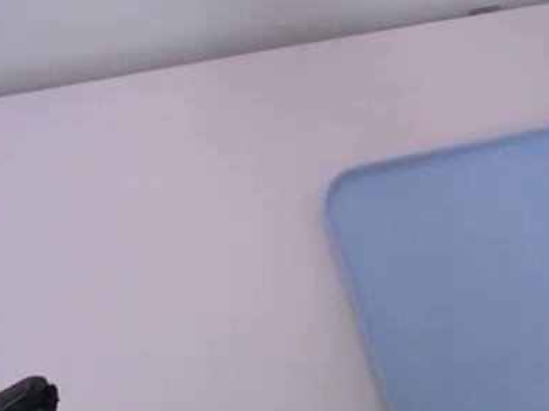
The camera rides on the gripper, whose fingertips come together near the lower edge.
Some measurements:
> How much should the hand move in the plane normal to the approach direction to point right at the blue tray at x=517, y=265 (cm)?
right: 13.3, down: 12.9
